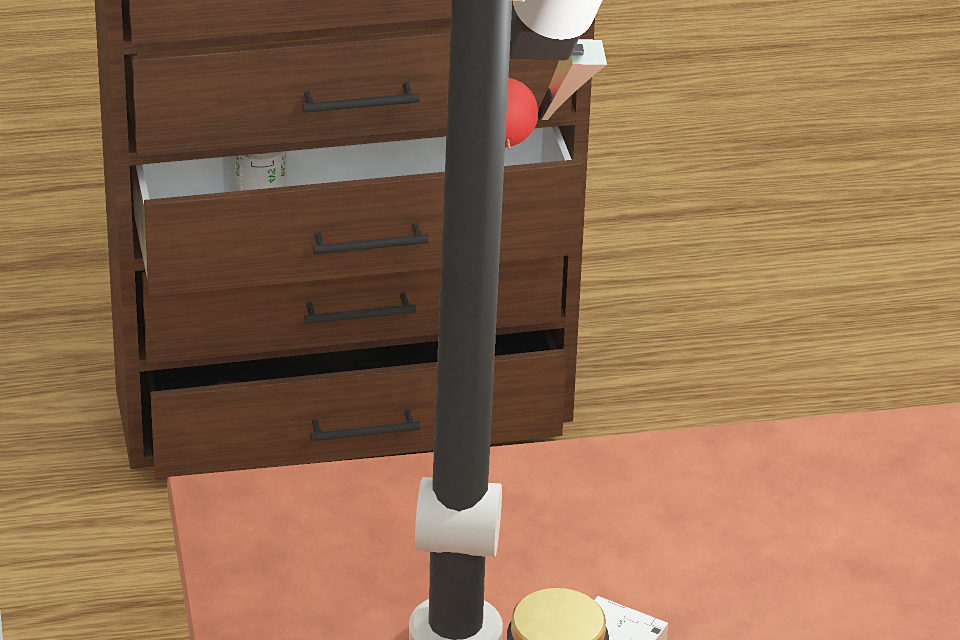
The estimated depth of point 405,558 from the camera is 10 feet.
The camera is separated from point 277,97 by 12 feet.
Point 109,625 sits 13 feet from the camera.
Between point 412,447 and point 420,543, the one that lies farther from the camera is point 412,447.
